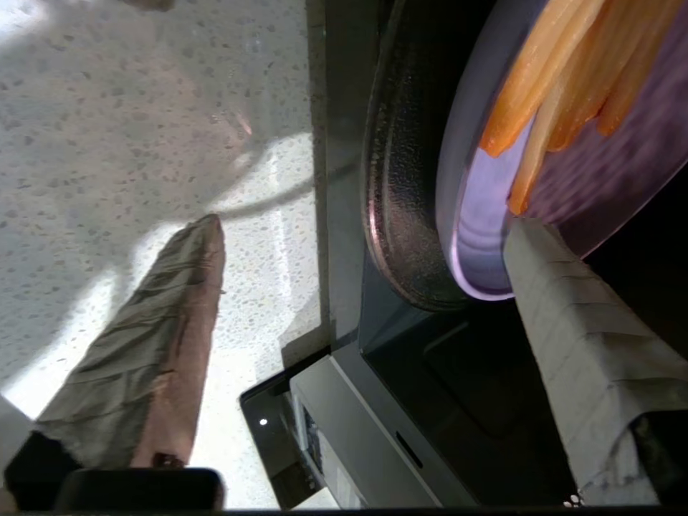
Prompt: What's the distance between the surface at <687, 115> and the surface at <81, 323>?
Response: Just about 306 millimetres.

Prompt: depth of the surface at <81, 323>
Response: 214 millimetres, roughly.

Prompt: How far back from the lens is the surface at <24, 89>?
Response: I'd estimate 145 millimetres.

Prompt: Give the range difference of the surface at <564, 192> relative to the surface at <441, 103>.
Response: The surface at <564, 192> is farther by 93 millimetres.

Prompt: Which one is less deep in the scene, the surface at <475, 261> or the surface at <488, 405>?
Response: The surface at <475, 261>.

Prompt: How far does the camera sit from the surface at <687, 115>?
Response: Around 232 millimetres.

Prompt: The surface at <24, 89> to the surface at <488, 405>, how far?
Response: Looks like 242 millimetres.

